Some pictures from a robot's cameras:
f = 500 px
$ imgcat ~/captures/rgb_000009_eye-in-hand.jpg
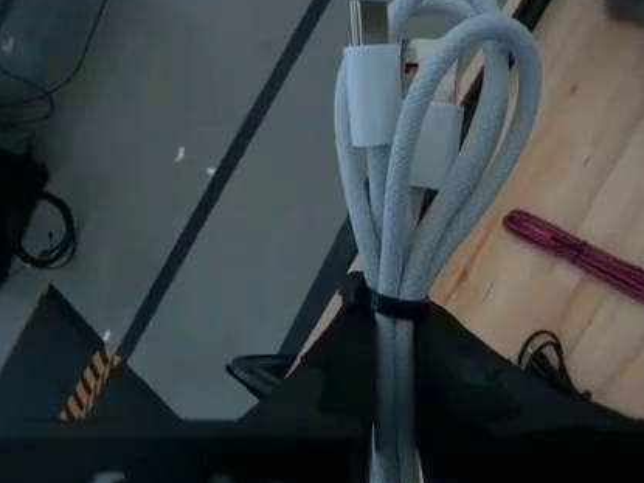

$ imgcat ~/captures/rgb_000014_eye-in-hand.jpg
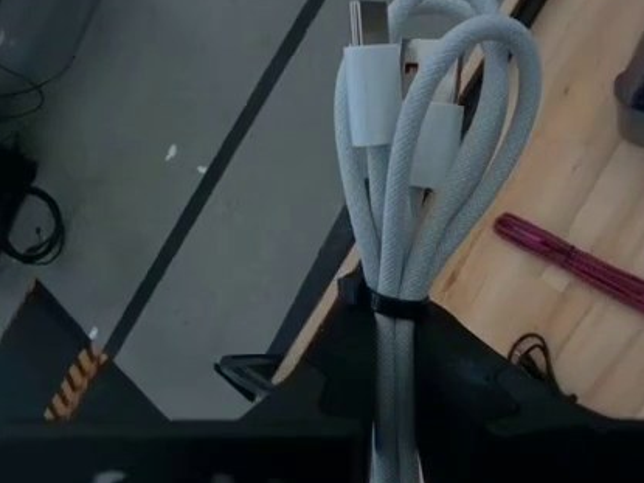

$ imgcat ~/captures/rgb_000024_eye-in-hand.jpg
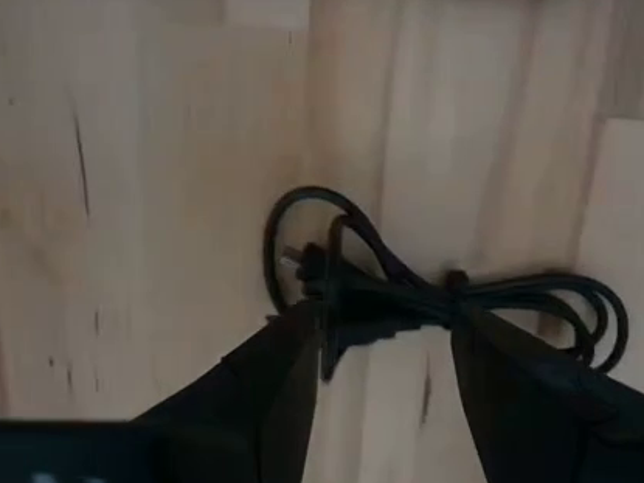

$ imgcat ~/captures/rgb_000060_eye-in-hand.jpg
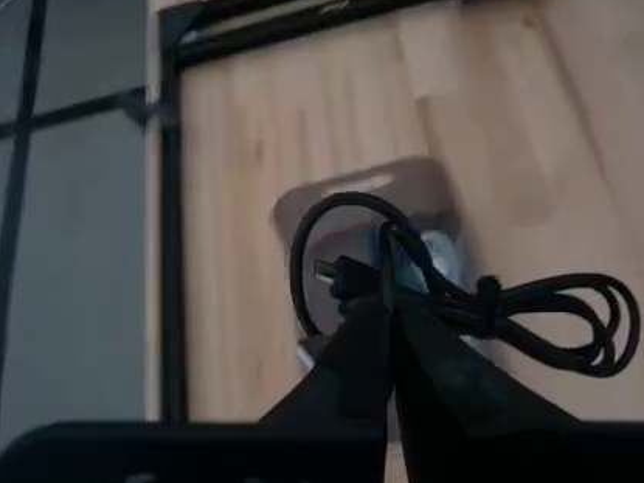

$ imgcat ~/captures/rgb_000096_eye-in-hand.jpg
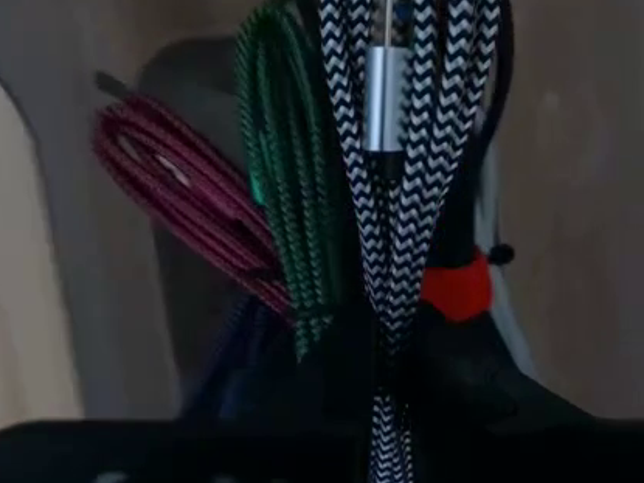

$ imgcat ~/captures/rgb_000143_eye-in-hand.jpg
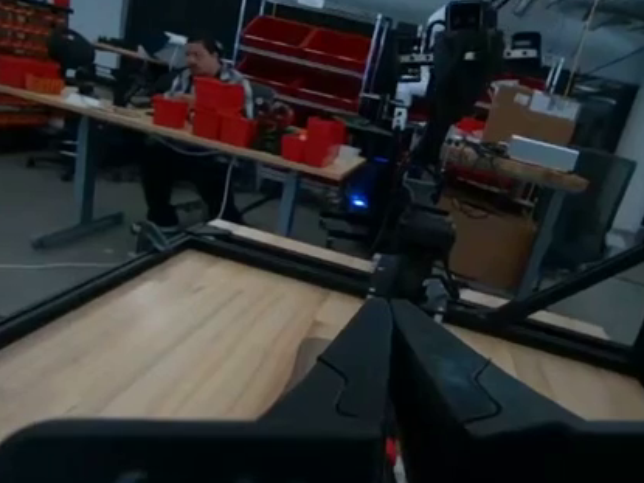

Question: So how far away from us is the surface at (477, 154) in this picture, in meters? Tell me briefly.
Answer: Estimated at 2.35 m.

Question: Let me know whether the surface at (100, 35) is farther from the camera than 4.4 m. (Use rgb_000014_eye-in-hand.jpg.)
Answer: no

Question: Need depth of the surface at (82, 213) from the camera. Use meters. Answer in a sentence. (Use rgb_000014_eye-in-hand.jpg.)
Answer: I'd estimate 2.09 m.

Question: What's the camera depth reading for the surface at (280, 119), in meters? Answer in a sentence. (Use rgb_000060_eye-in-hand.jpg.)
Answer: It's 0.53 m away.

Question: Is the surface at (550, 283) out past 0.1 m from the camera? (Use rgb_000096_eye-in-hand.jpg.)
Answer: yes

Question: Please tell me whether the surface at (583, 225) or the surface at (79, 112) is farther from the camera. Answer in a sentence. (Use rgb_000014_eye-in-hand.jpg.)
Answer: It's the surface at (79, 112).

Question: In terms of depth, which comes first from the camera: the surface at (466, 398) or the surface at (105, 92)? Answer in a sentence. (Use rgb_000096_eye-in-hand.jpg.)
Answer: I'd say the surface at (466, 398).

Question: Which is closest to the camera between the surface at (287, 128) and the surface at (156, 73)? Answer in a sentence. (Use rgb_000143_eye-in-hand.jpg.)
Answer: The nearer one is the surface at (287, 128).

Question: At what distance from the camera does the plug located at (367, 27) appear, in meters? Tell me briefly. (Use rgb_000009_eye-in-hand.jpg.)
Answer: Estimated at 0.10 m.

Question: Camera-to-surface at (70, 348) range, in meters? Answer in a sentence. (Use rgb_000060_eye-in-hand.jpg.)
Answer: The depth is 1.51 m.

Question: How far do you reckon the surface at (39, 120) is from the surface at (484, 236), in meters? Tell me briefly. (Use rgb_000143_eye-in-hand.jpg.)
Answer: roughly 3.96 m

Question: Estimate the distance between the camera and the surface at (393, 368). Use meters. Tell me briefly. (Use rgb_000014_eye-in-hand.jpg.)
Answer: Looks like 0.09 m.

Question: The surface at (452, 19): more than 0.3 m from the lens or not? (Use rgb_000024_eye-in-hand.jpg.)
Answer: no

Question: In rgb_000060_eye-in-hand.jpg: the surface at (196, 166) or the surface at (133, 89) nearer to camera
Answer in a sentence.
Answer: The surface at (196, 166) is closer to the camera.

